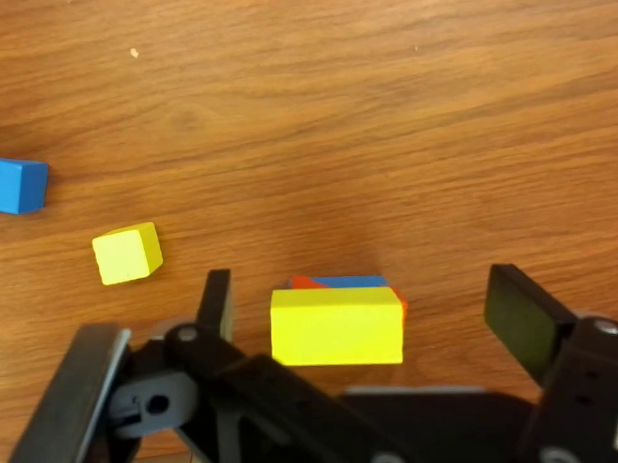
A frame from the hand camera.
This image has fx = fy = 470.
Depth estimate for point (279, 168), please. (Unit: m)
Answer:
0.291 m
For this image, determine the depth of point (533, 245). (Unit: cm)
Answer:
30.0 cm
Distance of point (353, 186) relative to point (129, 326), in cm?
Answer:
17.3 cm
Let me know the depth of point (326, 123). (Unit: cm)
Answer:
28.6 cm
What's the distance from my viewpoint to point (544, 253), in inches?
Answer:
11.8 in
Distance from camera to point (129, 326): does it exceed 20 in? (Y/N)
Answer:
N
